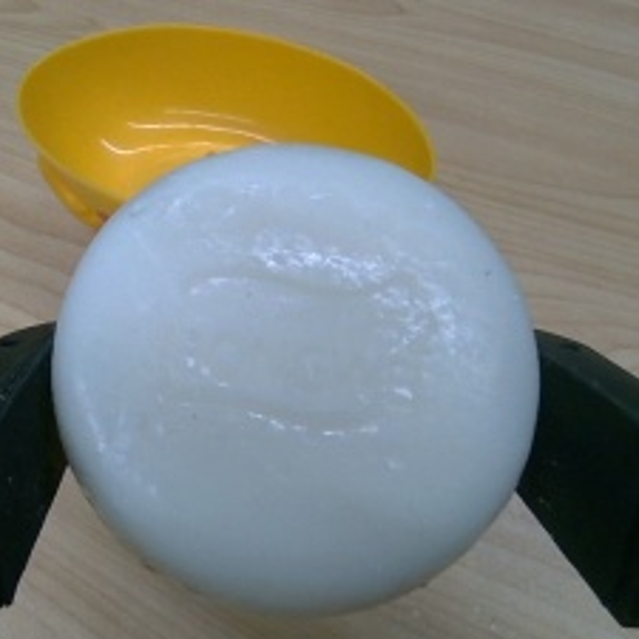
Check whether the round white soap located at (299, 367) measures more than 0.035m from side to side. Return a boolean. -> true
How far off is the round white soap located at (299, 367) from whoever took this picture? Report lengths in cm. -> It's 7.3cm away.
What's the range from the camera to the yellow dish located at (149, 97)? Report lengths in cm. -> 20.8cm, roughly.
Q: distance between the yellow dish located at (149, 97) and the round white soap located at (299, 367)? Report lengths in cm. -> It comes to 16.3cm.
